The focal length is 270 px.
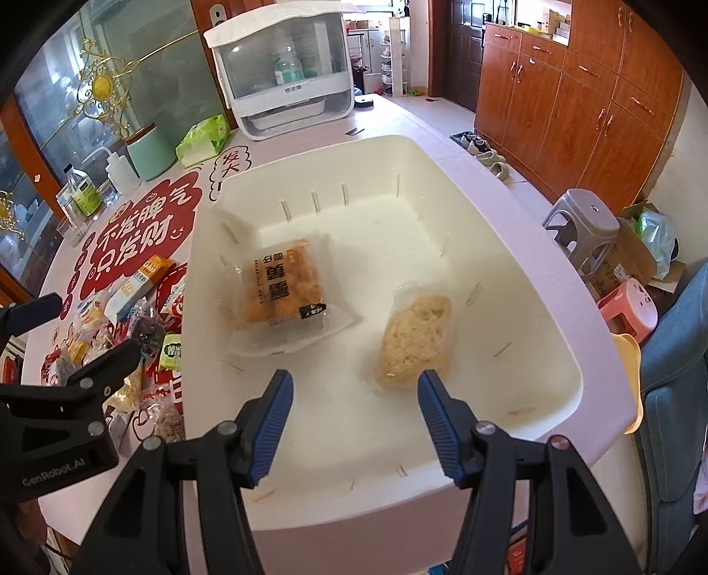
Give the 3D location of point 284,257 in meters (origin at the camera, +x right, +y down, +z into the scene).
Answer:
(-0.065, -0.043, 0.241)

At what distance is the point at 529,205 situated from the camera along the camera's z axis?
51.87 inches

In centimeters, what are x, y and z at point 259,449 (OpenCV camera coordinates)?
(-2.9, 4.4, 7.0)

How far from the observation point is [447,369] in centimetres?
19.8

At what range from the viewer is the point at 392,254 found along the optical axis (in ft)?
0.927

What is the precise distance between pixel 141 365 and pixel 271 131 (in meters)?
0.498

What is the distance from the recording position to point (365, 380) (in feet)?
0.727

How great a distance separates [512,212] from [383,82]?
307.4cm

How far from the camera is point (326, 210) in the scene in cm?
32.3

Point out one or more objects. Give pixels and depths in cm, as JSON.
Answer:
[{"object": "pale rice-cake pack", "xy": [416, 341], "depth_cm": 20.2}, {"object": "white bin", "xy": [558, 354], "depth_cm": 13.8}, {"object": "orange snack pack", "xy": [279, 283], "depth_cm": 22.4}]

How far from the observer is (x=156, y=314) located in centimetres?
24.6

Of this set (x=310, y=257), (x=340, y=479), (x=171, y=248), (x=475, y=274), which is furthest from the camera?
(x=171, y=248)

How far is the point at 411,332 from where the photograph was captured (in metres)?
0.207

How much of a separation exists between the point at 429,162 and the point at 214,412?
0.950ft

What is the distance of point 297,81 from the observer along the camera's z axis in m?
0.373

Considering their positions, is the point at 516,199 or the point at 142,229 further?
the point at 142,229

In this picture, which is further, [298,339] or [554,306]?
[554,306]

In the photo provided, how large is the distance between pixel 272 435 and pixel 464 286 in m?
0.217
